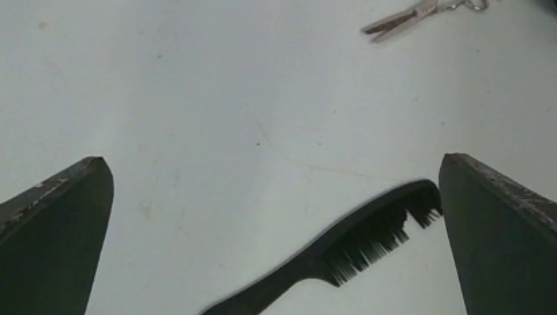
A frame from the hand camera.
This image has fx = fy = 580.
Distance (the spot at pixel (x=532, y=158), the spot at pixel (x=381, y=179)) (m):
0.14
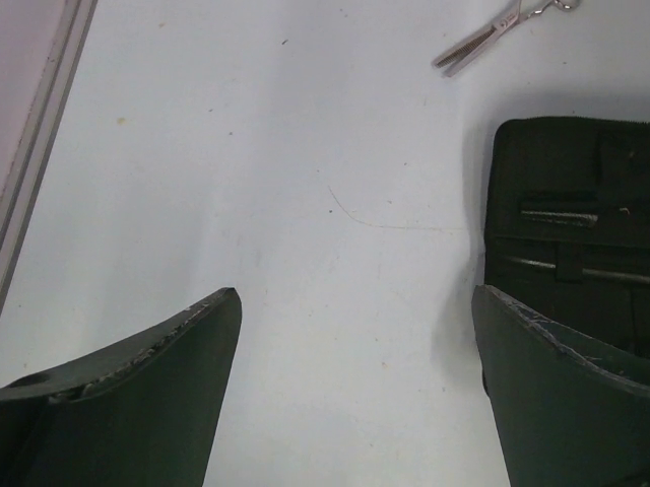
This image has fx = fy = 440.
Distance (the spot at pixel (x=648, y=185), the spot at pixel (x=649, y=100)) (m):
0.10
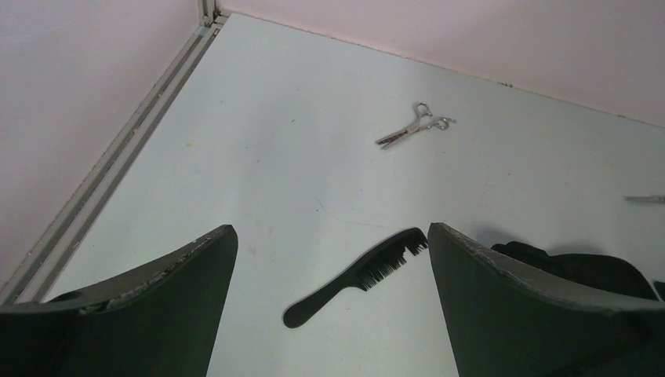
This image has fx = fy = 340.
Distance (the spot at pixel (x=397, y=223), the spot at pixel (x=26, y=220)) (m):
0.42
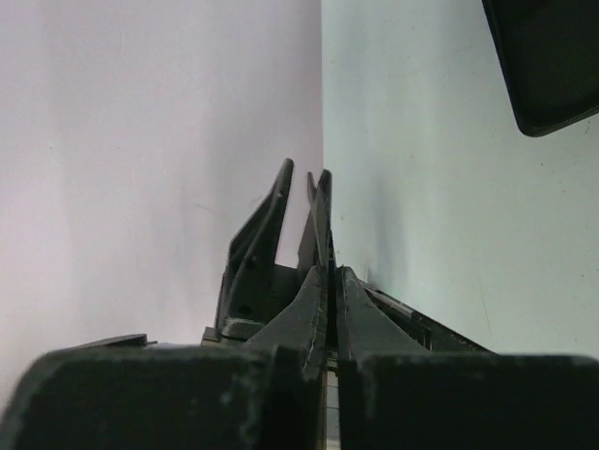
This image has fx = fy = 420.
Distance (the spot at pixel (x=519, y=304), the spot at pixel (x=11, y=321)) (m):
0.77
